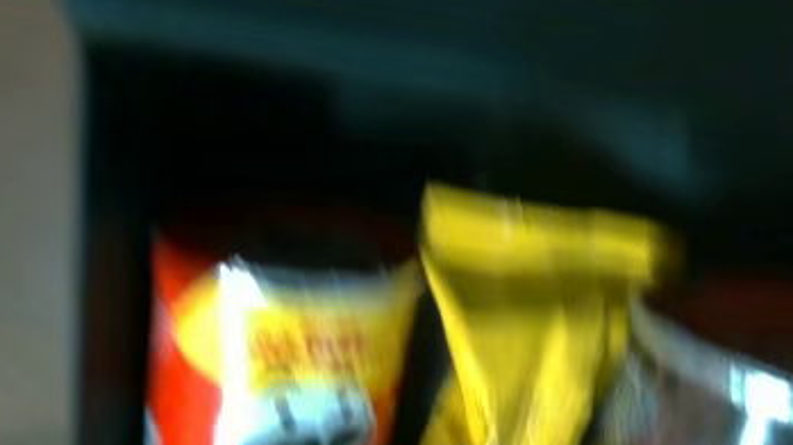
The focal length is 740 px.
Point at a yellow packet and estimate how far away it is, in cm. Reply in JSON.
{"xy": [539, 271], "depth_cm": 18.4}
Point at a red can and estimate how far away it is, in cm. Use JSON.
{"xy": [287, 287], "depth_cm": 16.6}
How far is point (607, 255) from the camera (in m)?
0.185
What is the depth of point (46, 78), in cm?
24.8
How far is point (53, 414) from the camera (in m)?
0.290
